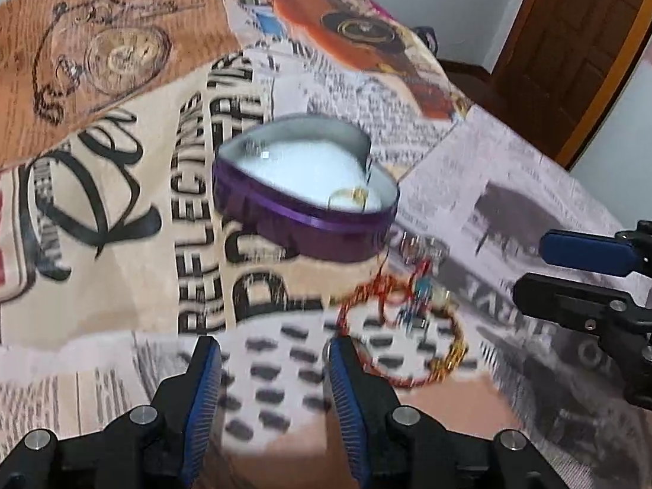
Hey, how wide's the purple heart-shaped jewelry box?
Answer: approx. 0.097 m
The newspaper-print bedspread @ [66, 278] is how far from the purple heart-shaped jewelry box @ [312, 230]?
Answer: approx. 0.143 m
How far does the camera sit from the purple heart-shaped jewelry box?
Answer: approx. 0.177 m
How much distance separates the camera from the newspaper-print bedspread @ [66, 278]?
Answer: approx. 0.187 m
